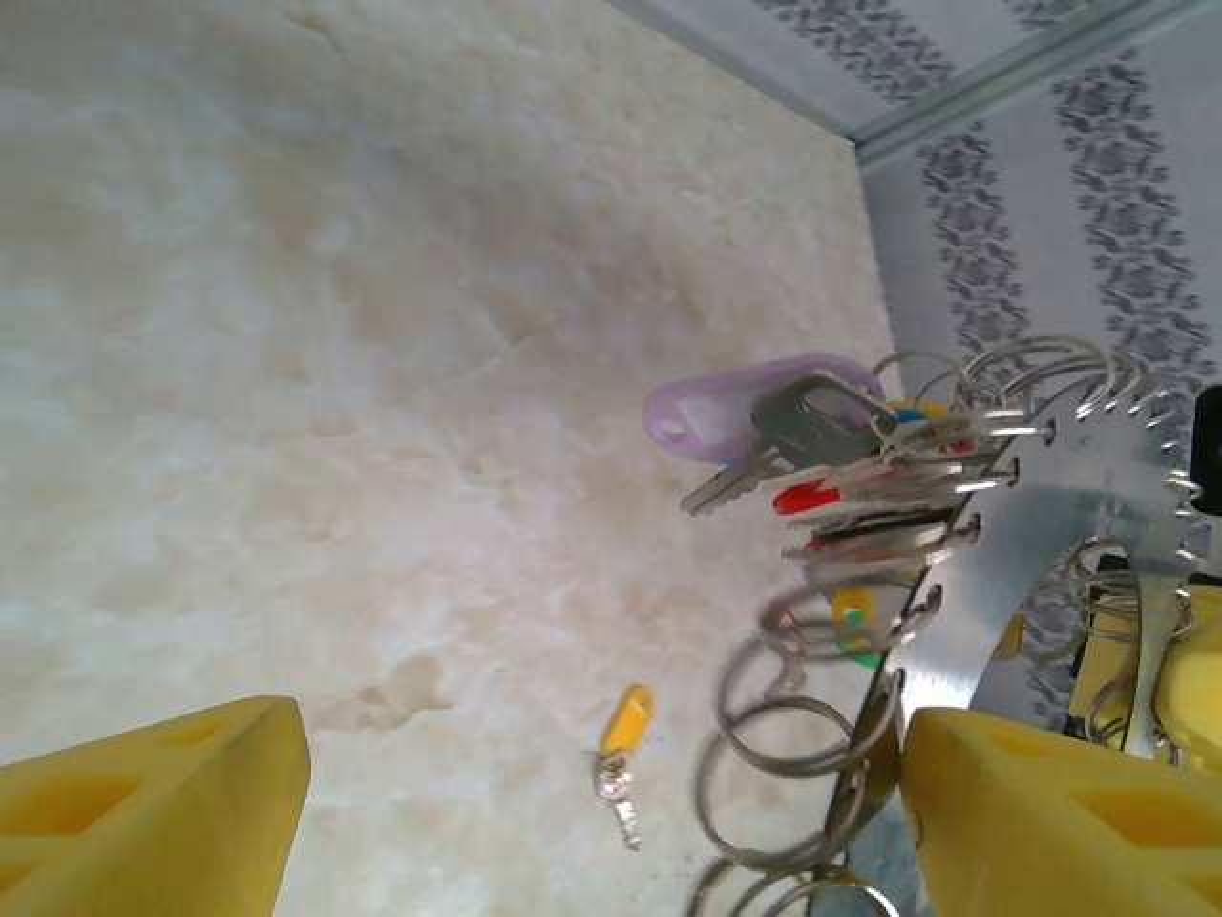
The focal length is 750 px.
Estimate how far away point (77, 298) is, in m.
0.263
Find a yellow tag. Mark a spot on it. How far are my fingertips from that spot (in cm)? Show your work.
Where the fingertips would meet: at (604, 739), depth ≈ 9.4 cm
Yellow tag: at (625, 730), depth ≈ 40.5 cm
Ahead = object depth − fingertip depth = 40.5 − 9.4 = 31.1 cm
Right of the fingertips ≈ 1.4 cm
Down from the fingertips ≈ 10.9 cm
Distance = √(ahead² + right² + down²) = √(31.1² + 1.4² + 10.9²) = 33.0 cm
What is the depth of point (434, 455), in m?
0.356
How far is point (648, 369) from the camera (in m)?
0.480
